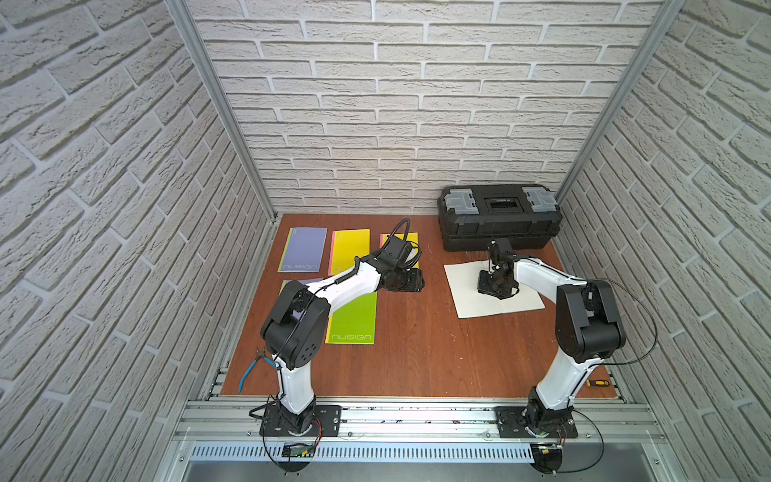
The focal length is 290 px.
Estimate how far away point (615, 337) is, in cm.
50.4
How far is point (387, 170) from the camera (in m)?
1.110
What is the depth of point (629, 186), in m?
0.844
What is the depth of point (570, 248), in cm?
113.0
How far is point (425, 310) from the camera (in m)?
0.962
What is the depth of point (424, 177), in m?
1.132
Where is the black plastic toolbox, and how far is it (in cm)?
(472, 217), 99.5 cm
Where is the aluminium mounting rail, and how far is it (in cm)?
(620, 420), 77.6 cm
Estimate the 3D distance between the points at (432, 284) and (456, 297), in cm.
9.5
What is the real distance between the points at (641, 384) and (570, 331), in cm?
53.4
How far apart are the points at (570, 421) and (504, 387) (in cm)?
17.3
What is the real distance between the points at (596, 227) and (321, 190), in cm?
101.2
